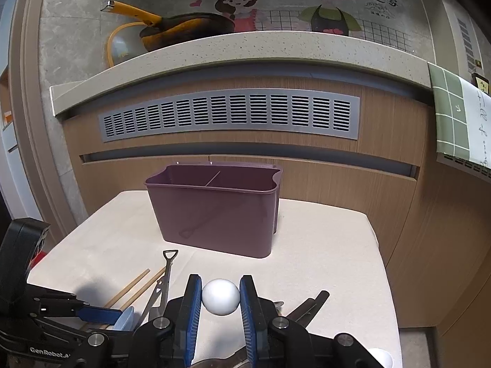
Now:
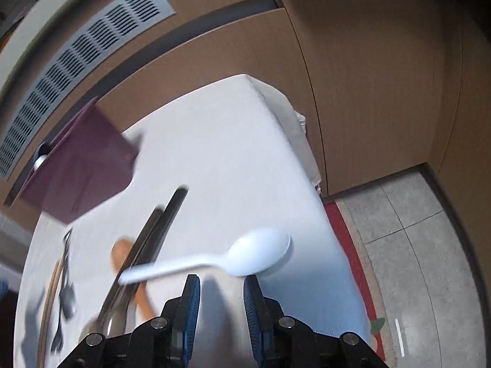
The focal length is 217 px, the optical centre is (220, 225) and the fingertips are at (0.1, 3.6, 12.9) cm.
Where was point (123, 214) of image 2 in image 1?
[258, 281]
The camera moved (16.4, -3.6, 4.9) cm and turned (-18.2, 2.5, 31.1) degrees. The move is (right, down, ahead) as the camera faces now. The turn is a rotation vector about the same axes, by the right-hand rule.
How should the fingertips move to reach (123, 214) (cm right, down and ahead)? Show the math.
Match in image 1: (258, 281)
Lens distortion: too large to triangulate
Depth ≈ 23.7 cm
Right of the camera ≈ -11.4 cm
Down from the camera ≈ -1.3 cm
From the fingertips = (right, down, depth) − fingertips = (-11.4, -1.3, 23.7) − (0.1, 3.6, 12.9) = (-11.5, -4.9, 10.8) cm
Would closing now pinch that exact spot? no
